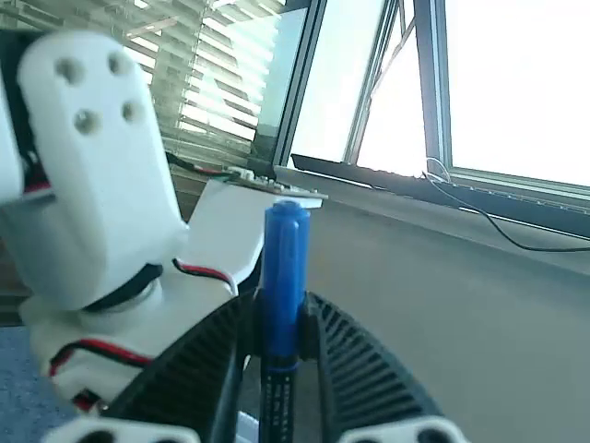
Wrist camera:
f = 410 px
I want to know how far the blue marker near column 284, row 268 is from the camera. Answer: approx. 117 millimeters
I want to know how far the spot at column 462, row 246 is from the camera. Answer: approx. 503 millimeters
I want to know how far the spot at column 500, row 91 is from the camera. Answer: approx. 824 millimeters
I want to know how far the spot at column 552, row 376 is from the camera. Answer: approx. 421 millimeters
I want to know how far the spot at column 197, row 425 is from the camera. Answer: approx. 79 millimeters
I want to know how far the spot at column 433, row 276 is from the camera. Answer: approx. 529 millimeters
